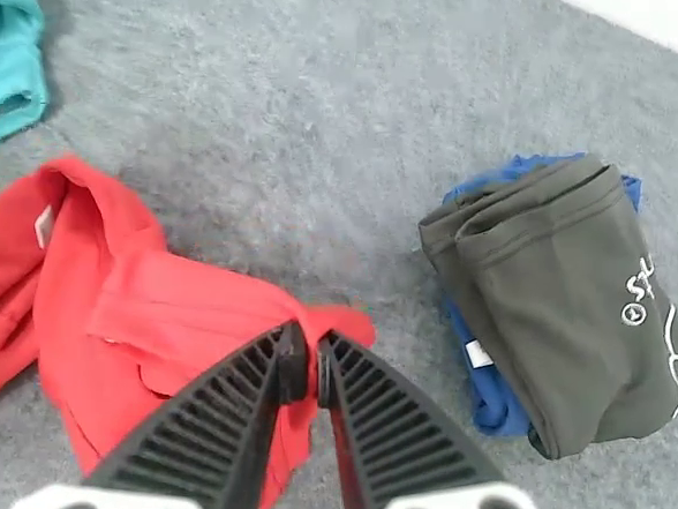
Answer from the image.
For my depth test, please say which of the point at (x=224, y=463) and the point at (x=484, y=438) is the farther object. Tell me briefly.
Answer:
The point at (x=484, y=438) lies farther out.
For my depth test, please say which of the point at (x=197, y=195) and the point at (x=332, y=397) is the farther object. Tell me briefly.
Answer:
The point at (x=197, y=195) lies farther out.
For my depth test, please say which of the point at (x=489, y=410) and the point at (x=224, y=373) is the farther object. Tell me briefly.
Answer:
The point at (x=489, y=410) lies farther out.
